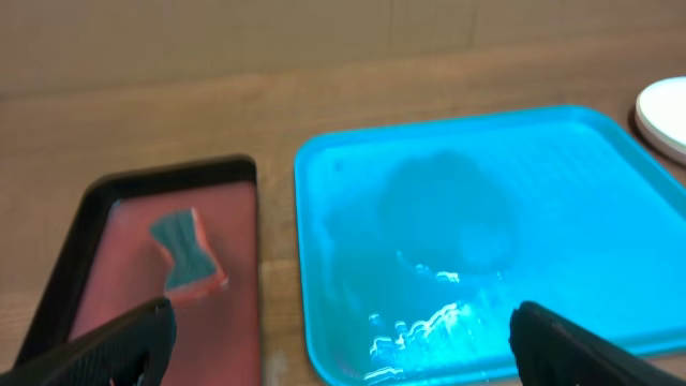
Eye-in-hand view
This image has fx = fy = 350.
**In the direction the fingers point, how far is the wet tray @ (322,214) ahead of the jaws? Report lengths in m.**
Around 0.26 m

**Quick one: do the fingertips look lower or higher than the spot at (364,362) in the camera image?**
Higher

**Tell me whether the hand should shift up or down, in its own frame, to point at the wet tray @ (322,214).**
Down

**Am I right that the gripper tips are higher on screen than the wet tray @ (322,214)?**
No

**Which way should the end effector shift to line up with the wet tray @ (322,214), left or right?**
Left

